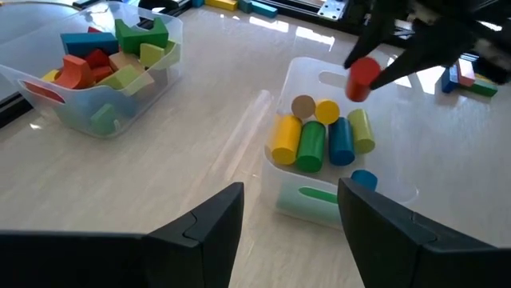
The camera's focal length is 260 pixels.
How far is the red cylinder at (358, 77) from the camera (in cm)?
24.9
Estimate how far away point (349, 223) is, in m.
0.093
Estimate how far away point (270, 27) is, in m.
0.572
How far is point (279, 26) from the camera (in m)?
0.579
